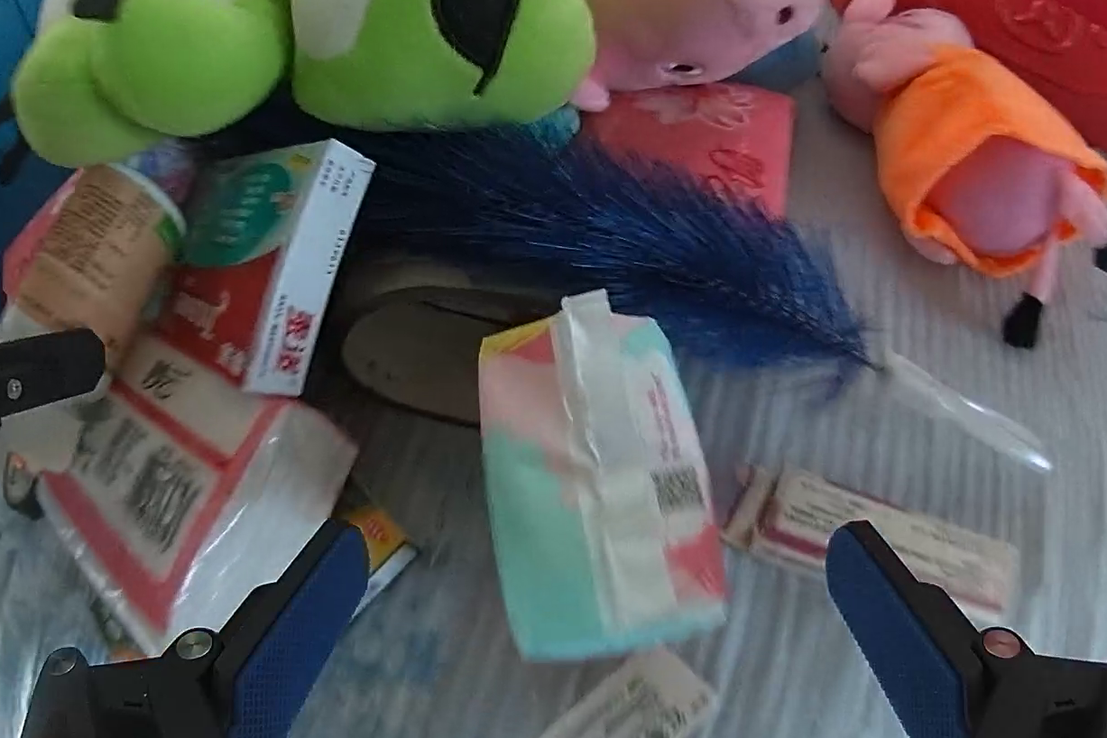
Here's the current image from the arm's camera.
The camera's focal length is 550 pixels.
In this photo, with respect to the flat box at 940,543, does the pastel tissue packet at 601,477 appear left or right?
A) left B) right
A
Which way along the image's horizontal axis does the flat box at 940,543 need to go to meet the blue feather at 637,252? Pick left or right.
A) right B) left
B
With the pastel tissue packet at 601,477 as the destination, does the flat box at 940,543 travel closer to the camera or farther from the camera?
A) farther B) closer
B
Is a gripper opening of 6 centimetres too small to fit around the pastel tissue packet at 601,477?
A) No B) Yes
A
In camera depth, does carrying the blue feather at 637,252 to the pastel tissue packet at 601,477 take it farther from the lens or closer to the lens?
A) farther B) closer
B
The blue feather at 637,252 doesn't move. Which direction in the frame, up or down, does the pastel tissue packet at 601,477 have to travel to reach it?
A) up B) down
A
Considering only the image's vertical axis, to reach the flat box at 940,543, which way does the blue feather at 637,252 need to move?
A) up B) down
B
